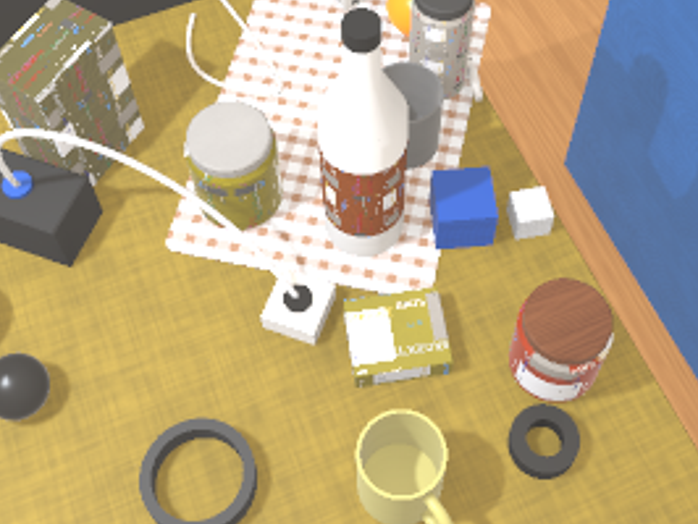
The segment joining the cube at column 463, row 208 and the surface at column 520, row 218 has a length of 6.1 cm.
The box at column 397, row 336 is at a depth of 96.8 cm.
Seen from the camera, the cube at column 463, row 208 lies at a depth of 99.2 cm.
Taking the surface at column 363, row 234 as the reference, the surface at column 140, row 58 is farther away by 15.6 cm.
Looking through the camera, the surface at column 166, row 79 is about 113.6 cm away.
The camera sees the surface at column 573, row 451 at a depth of 92.8 cm.
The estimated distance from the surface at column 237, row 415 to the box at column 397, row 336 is 15.5 cm.
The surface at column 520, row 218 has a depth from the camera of 101.3 cm.
